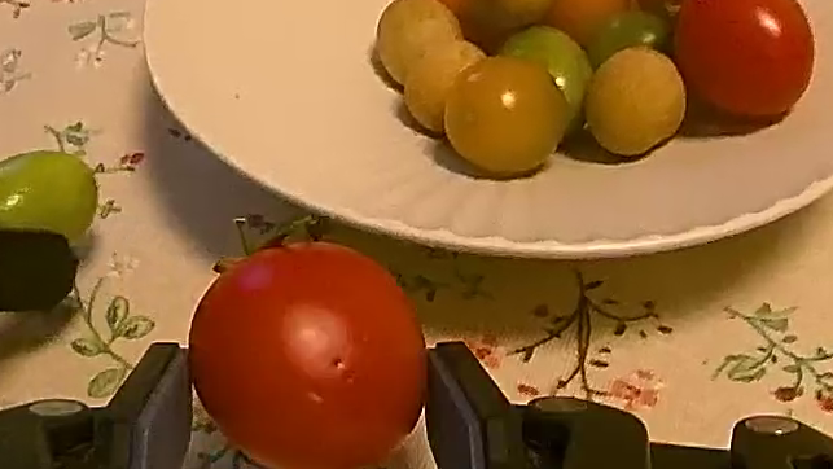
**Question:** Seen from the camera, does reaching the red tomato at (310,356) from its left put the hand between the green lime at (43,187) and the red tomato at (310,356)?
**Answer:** Yes

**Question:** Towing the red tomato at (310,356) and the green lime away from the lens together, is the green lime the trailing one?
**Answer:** No

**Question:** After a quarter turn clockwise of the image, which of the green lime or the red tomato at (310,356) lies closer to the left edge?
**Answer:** The red tomato

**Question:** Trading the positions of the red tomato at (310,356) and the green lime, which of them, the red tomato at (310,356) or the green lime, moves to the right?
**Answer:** The green lime

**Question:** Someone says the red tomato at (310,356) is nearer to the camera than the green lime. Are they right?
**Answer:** Yes

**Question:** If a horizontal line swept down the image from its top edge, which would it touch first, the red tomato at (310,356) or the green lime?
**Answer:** The green lime

